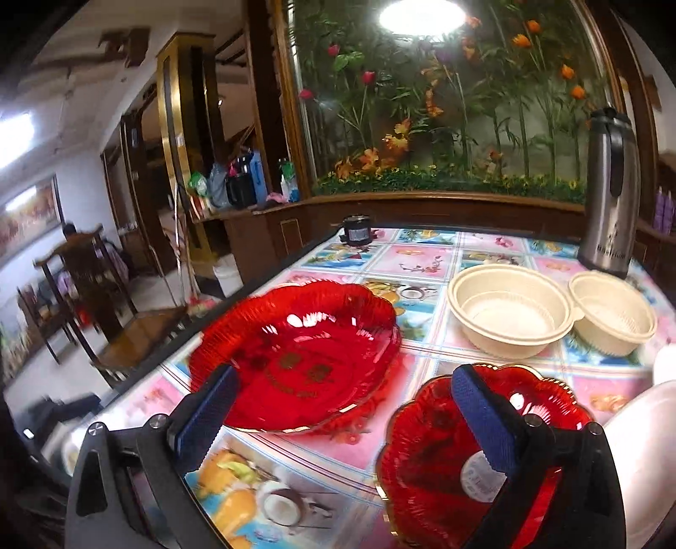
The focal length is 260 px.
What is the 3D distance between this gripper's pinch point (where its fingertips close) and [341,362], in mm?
119

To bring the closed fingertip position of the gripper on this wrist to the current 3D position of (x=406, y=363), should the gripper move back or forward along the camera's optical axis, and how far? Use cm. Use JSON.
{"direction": "forward", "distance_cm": 10.0}

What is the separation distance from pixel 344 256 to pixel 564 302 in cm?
37.9

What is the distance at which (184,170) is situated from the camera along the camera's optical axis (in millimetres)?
1655

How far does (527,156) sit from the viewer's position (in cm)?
88.9

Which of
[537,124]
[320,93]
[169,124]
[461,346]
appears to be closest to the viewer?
[461,346]

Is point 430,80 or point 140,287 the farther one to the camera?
point 140,287

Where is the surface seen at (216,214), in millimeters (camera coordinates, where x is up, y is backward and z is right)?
(539, -1618, -908)

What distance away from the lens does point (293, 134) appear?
4.154 feet

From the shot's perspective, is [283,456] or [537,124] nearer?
[283,456]

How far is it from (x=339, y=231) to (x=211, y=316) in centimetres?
39.3

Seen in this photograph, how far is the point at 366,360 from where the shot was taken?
23.4cm

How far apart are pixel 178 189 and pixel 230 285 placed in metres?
1.01

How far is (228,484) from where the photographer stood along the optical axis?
135 mm

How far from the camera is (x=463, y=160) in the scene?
1.05 metres

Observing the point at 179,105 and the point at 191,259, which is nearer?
the point at 179,105

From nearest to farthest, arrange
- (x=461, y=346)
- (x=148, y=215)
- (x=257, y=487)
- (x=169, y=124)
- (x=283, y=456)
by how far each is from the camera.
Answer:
(x=257, y=487) → (x=283, y=456) → (x=461, y=346) → (x=169, y=124) → (x=148, y=215)

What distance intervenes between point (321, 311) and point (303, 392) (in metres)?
0.09

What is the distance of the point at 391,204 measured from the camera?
1.22m

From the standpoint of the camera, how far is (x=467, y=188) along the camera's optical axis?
3.578ft

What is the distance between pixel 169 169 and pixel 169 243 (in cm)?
172.9

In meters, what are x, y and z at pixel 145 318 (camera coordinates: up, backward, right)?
(-0.130, -0.965, -0.950)

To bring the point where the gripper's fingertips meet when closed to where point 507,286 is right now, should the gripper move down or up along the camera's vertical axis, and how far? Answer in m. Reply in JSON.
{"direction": "up", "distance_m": 0.042}

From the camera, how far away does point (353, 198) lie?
1291 mm

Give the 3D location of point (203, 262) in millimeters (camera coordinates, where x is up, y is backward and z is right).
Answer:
(252, -2062, -1253)

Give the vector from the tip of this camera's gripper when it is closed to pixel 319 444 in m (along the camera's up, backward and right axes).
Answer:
(-0.076, -0.038, -0.020)

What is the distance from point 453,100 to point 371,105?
1.376 feet
